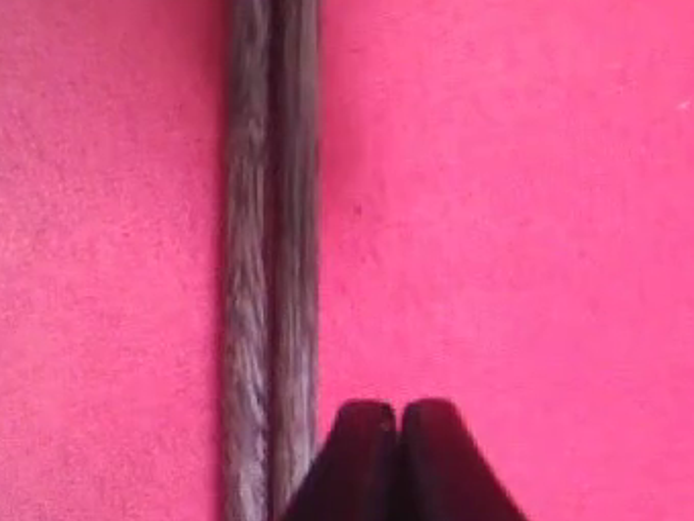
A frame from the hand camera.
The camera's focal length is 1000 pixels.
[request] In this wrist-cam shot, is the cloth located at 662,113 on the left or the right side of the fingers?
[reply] Right.
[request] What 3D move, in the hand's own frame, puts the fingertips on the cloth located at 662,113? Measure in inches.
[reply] 1.7 inches right, then 1.1 inches up, then 2.0 inches forward.
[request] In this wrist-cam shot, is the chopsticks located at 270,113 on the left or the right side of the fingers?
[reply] Left.
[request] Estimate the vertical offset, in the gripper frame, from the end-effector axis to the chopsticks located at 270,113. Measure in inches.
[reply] 1.2 inches up.
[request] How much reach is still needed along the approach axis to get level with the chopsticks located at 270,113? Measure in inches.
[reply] About 1.7 inches.
